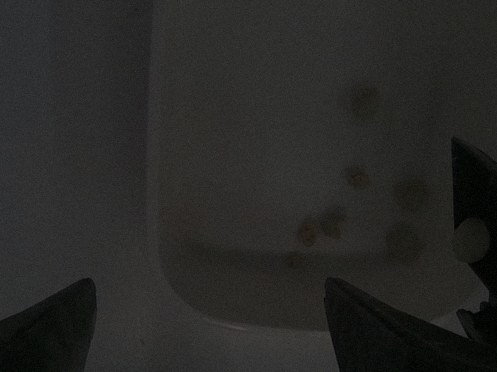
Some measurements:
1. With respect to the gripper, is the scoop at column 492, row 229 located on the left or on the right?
right
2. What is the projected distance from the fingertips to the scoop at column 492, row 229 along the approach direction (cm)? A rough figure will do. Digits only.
6
